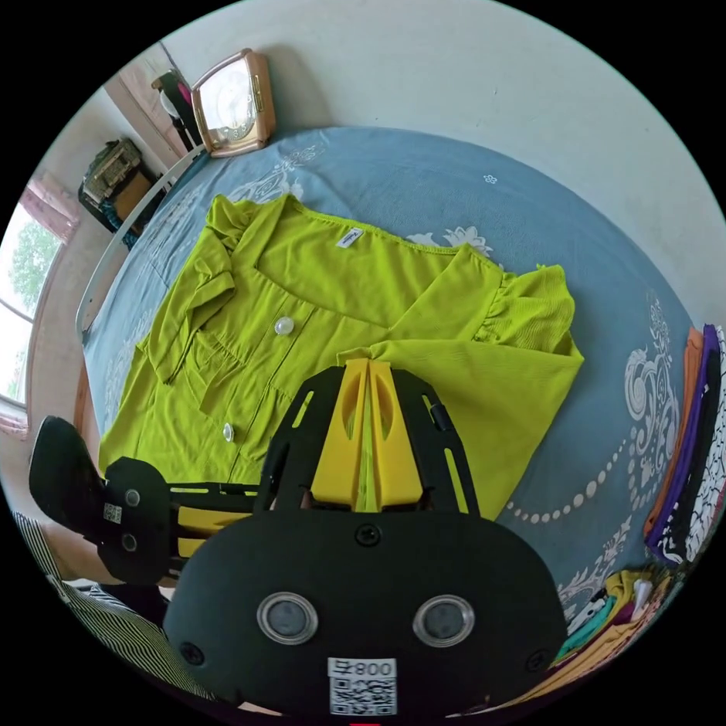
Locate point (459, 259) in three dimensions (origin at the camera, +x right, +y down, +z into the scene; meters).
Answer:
(0.109, -0.119, 0.216)

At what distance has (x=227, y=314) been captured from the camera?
0.260 metres

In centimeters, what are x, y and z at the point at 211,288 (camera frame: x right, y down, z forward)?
(-21.6, -10.7, 25.5)

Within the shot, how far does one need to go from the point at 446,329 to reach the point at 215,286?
0.305 m

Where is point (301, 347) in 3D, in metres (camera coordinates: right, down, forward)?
(-0.067, -0.016, 0.228)

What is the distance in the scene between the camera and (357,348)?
20.9cm

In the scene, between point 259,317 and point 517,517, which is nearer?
point 517,517

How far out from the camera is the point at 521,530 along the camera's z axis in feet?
0.473

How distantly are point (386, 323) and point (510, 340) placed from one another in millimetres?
121

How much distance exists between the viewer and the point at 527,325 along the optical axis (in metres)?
0.158

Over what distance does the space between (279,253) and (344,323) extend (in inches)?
6.00

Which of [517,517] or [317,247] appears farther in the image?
[317,247]

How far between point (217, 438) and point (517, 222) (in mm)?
496

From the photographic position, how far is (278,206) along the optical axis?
27.8 centimetres

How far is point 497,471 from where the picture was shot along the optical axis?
0.505ft

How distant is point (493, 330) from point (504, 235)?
0.158 metres

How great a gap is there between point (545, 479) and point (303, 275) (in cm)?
36.2

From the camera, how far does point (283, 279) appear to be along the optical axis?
25.6cm

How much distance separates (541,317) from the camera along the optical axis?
152 mm

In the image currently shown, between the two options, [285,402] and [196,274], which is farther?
[196,274]

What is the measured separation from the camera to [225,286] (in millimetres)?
256
